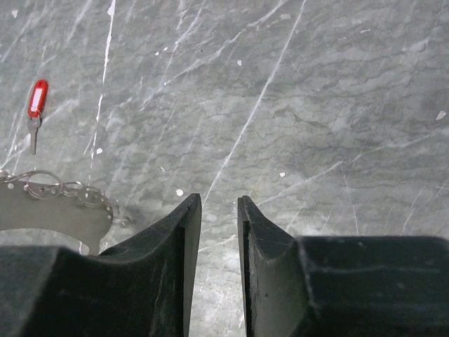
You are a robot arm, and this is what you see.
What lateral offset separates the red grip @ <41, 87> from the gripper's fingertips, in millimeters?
233 millimeters left.

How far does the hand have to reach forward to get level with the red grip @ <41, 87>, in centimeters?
21.0 centimeters in the pointing direction.

